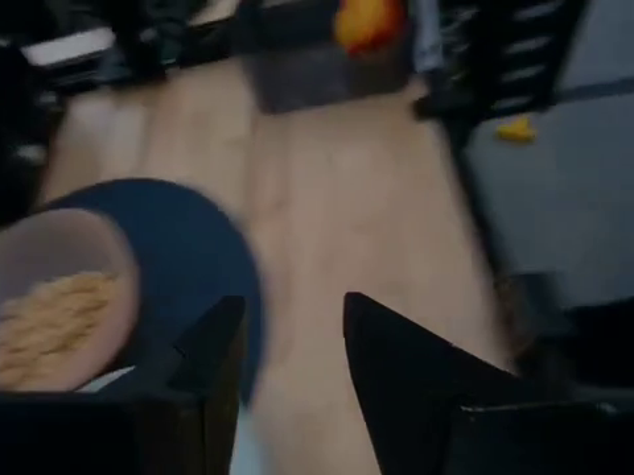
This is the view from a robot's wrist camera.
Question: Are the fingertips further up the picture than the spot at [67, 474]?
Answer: yes

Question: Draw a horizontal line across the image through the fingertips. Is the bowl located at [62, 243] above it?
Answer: yes

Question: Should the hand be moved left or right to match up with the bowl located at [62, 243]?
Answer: left

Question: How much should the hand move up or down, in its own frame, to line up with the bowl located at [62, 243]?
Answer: down by 8.7cm

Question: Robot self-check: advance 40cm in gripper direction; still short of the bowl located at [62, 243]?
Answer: no

